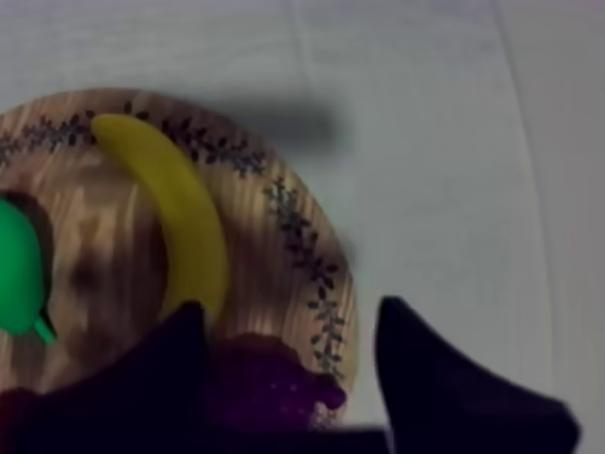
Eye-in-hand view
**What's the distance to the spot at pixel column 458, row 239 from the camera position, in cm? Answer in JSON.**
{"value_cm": 34.1}

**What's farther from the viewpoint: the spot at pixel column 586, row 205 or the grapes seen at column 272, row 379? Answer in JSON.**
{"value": "spot at pixel column 586, row 205"}

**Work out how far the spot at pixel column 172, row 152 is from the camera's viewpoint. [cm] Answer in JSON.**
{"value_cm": 23.3}

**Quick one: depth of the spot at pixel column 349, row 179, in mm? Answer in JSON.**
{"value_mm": 311}

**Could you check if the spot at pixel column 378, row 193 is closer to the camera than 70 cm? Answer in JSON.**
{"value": true}

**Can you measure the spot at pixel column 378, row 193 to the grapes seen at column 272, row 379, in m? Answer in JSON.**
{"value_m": 0.147}

